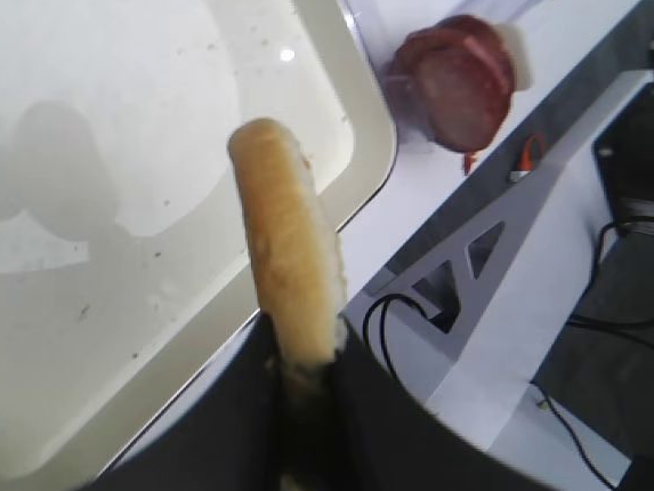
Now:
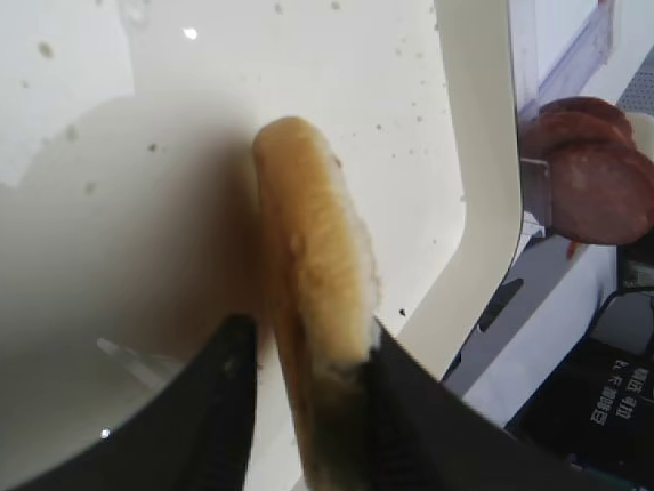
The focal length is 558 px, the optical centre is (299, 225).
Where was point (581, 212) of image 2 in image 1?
[446, 120]
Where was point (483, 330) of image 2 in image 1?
[480, 276]
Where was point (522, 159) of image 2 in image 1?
[388, 80]
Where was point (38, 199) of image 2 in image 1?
out of view
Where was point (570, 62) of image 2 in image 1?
out of view
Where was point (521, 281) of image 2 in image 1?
[506, 223]
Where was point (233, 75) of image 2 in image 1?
[34, 1]
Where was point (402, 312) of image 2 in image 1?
hidden
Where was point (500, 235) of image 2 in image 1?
[381, 148]
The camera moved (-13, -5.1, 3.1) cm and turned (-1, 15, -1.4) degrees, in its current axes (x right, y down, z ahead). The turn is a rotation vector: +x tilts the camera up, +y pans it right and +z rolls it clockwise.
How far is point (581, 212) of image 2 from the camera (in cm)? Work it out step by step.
Match in image 1: (446, 120)
Lens distortion: small
With the camera's turn undone = (446, 120) rotated by (1, -15, 1.4) degrees = (299, 115)
Disparity in x = 299 − 581 = -282 px
Pixels from centre = 299 − 299 = 0 px
Depth = (focal length × move right − pixels from centre × move ahead) ÷ disparity = (558 × (-13) − 0 × 3.1) ÷ (-282) = (-7254 − 0) ÷ (-282) = -7254 ÷ (-282) = 25.7 cm
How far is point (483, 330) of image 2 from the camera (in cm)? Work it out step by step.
Match in image 1: (480, 276)
Lens distortion: small
With the camera's turn undone = (480, 276) rotated by (1, -15, 1.4) degrees = (327, 266)
Disparity in x = 327 − 483 = -156 px
Pixels from centre = 327 − 299 = 28 px
Depth = (focal length × move right − pixels from centre × move ahead) ÷ disparity = (558 × (-13) − 28 × 3.1) ÷ (-156) = (-7254 − 86.8) ÷ (-156) = -7340.8 ÷ (-156) = 47.1 cm
